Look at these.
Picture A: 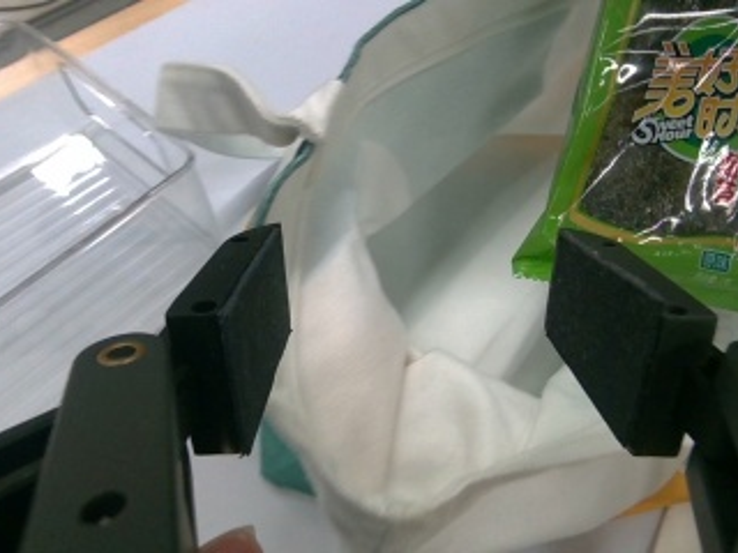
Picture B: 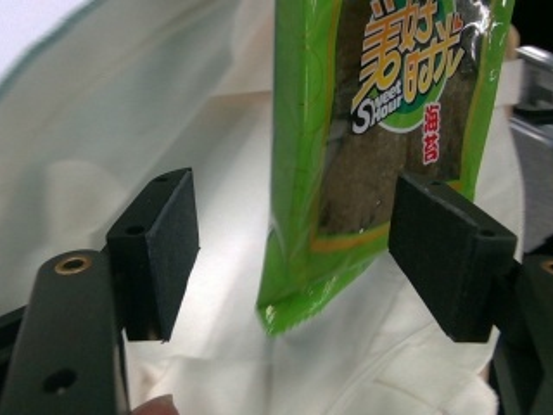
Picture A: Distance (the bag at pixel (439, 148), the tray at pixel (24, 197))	0.24 metres
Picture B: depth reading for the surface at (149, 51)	0.14 metres
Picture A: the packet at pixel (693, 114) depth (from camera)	0.18 metres
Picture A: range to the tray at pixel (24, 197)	0.29 metres
